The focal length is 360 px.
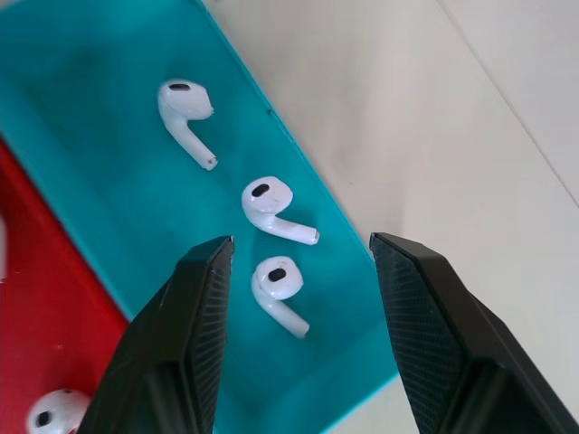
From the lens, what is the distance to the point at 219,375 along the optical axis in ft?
0.267

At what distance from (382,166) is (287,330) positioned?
94 millimetres

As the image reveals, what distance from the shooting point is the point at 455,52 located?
0.192 metres

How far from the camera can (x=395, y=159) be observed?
0.185 m

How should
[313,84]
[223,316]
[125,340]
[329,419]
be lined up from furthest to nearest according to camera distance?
1. [313,84]
2. [329,419]
3. [223,316]
4. [125,340]

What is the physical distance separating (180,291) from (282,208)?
91mm

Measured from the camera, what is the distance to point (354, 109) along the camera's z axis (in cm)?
18.4

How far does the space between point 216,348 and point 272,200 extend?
0.086 meters

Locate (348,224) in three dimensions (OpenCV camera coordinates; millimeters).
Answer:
(31, 4, 173)

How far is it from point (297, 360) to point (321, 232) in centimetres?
6.0

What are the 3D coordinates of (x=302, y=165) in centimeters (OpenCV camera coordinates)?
(0.9, -2.4, 17.3)

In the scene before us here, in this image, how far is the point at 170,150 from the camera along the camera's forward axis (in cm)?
17.1

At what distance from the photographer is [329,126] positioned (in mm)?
182

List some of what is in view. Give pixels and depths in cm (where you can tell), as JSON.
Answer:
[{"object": "blue tray", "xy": [109, 180]}, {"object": "earbud", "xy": [278, 291], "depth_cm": 15.1}]

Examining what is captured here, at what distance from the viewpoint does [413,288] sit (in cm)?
7.4

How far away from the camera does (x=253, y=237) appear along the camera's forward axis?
0.170 m

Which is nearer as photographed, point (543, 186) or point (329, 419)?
point (329, 419)

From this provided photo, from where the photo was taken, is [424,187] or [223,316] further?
[424,187]
